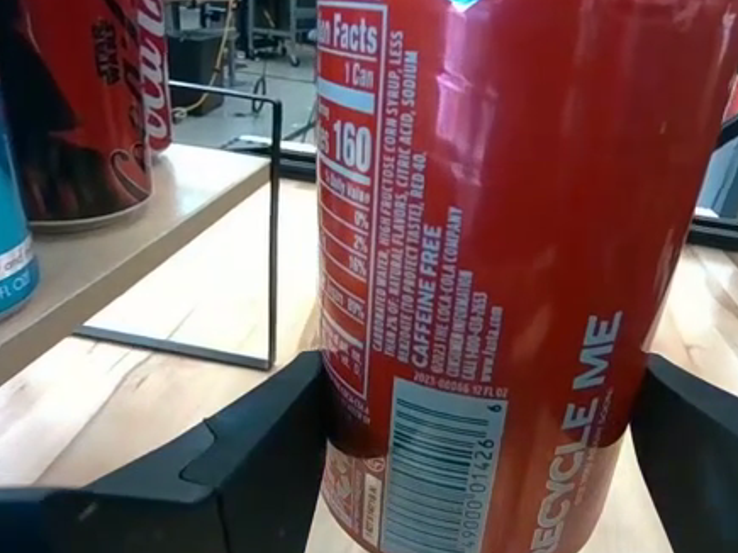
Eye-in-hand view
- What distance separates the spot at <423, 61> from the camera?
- The camera is 6.4 centimetres from the spot at <423, 61>.
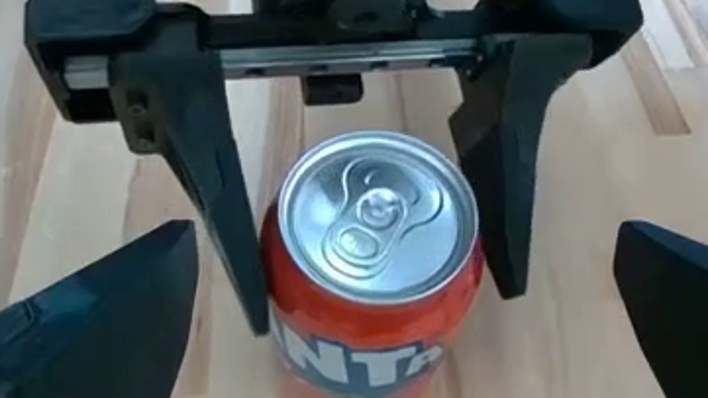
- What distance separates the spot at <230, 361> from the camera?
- The camera is 27.4 centimetres from the spot at <230, 361>.
